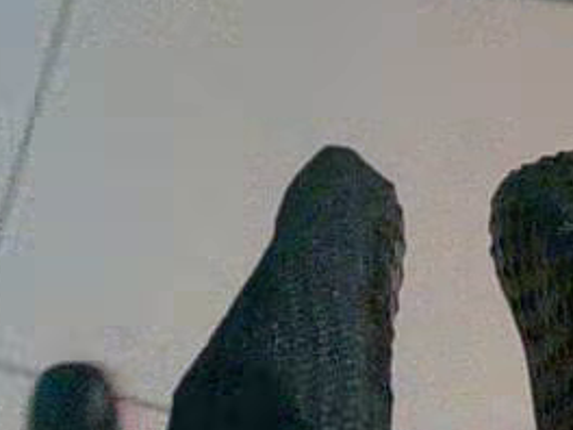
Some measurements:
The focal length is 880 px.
- How far away does the spot at pixel x=124, y=53 sit from the point where this was shot?
- 71.2 centimetres.
- Tell me which of the spot at pixel x=120, y=51 and the spot at pixel x=545, y=361 is more distant from the lens.
- The spot at pixel x=120, y=51.
- From this vantage point, how far off is the spot at pixel x=29, y=363?
- 68.8 centimetres.
- What's the camera's distance to the spot at pixel x=77, y=331?
- 68.4 centimetres.
- how far between the spot at pixel x=139, y=394 and the spot at pixel x=545, y=361
- 60.8 centimetres.
